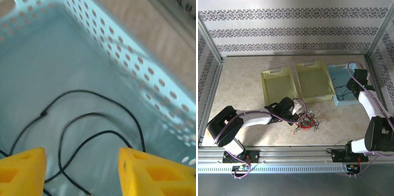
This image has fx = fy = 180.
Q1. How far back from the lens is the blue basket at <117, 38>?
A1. 186mm

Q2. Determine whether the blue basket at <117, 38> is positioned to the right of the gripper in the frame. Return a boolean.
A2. true

